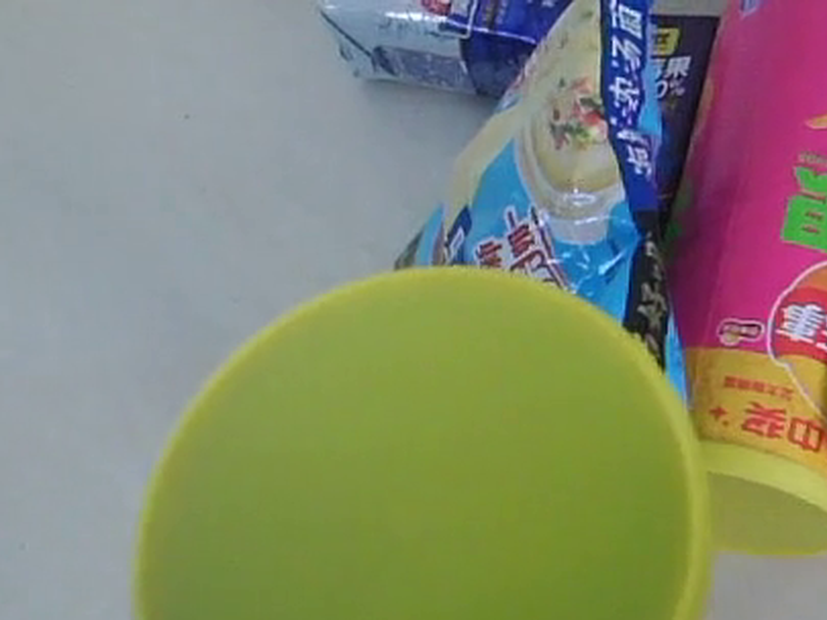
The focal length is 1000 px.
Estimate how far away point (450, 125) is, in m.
0.42
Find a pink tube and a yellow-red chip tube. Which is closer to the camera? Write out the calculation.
Pink tube: pixel (785, 225), depth ≈ 29.0 cm
Yellow-red chip tube: pixel (423, 549), depth ≈ 11.4 cm
Depths: 11.4 < 29.0
Closer: yellow-red chip tube
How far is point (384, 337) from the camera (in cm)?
12.7
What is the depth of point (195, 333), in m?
0.41
